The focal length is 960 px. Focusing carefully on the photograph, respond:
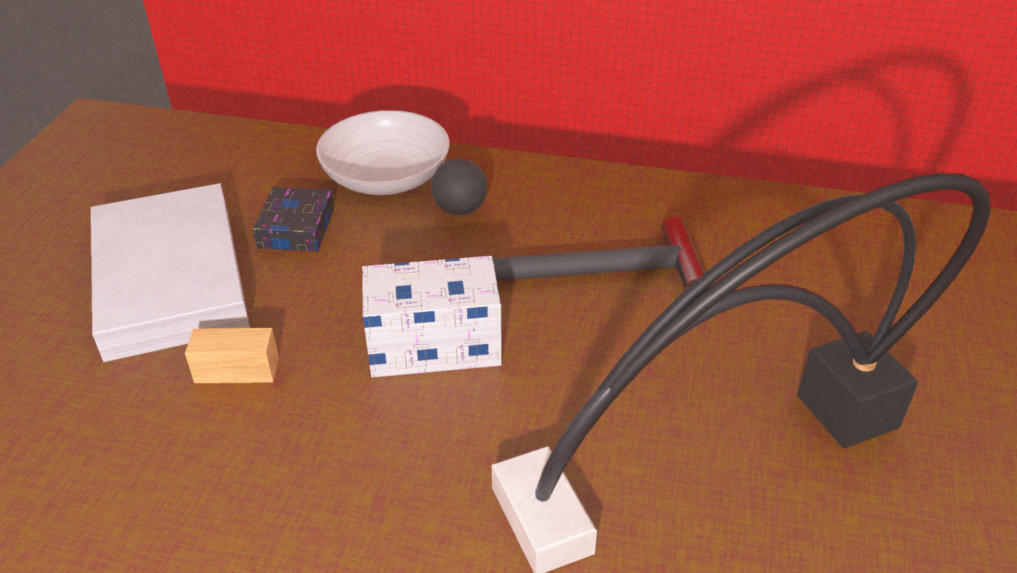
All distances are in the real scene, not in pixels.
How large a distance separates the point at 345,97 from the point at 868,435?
987 millimetres

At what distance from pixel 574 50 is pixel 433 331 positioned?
637 millimetres

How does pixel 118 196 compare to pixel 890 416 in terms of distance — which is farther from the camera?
pixel 118 196

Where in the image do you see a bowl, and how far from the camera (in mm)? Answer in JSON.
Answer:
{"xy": [383, 151], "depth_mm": 1244}

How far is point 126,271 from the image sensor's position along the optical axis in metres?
1.008

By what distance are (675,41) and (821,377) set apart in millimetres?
640

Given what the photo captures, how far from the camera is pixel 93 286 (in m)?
0.991

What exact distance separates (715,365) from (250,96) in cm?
96.4

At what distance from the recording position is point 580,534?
769 mm

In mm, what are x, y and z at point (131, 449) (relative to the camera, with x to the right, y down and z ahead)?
(-346, 149, 882)

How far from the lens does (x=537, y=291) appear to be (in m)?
1.045

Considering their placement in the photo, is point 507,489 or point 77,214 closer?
point 507,489

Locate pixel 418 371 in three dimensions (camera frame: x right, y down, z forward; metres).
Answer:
(-0.090, 0.085, 0.951)

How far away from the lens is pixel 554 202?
1.168 metres

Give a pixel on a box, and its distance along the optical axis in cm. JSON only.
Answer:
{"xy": [293, 219], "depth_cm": 109.5}

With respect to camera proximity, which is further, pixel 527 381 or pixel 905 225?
pixel 527 381

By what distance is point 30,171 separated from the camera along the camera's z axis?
48.07 inches

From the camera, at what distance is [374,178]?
1200 mm

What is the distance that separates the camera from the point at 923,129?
1.356m
